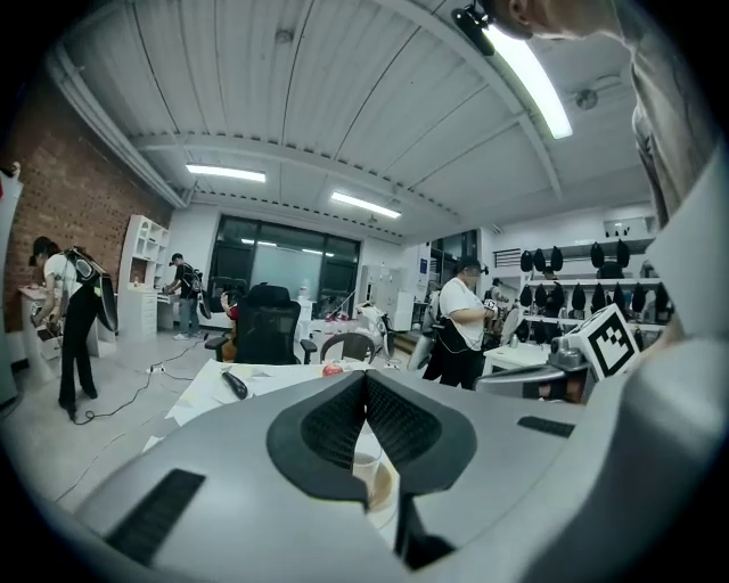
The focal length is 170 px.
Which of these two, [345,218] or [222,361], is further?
[345,218]

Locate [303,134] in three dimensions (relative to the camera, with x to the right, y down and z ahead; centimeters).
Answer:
(-72.5, -187.2, 161.6)

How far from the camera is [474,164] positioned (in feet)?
5.808

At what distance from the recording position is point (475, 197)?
247.0cm

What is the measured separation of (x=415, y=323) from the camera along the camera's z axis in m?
4.713

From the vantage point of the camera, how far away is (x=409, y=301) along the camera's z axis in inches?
175.89

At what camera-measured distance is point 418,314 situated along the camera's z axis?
492.5 cm

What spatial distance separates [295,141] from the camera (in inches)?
67.80

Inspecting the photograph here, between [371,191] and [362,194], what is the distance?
0.193 meters

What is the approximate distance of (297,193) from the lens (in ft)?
9.805

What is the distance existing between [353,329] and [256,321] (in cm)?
286.5

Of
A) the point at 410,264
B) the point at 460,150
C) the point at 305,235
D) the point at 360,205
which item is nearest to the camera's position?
the point at 460,150

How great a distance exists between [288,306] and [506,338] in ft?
9.536

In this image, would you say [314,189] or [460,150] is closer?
[460,150]

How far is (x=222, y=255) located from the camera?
10.649 feet

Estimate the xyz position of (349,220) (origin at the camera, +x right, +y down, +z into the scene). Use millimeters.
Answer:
(-355, -1721, 4162)

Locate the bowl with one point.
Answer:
(368, 465)

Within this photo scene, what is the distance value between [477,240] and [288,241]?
27.173 ft
